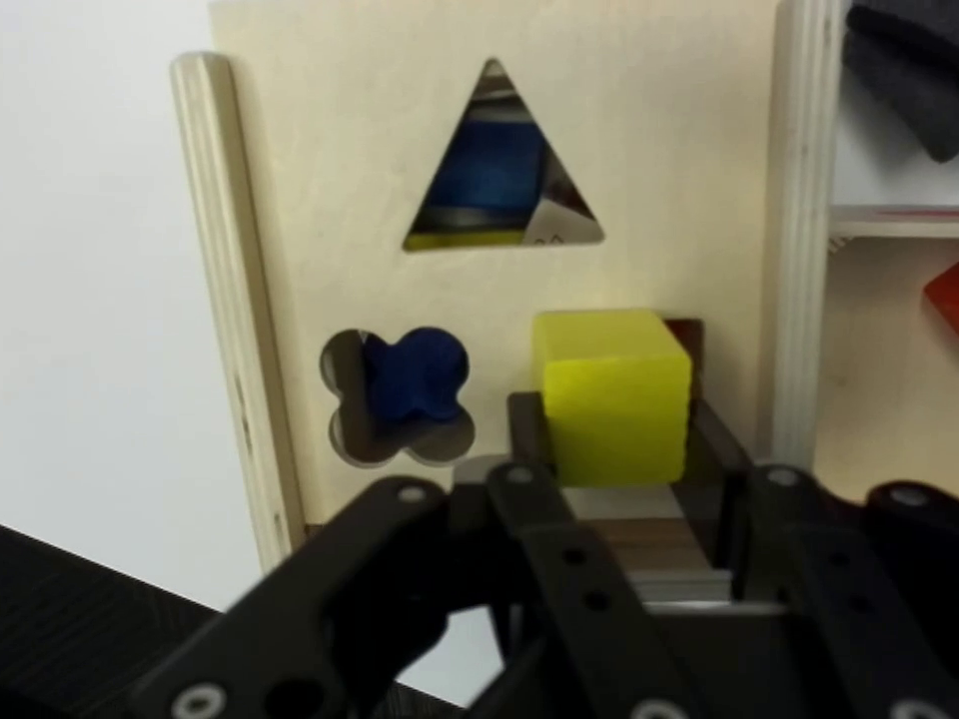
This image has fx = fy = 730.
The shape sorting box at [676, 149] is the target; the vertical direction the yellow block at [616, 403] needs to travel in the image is up.
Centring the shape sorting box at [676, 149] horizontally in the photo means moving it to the left.
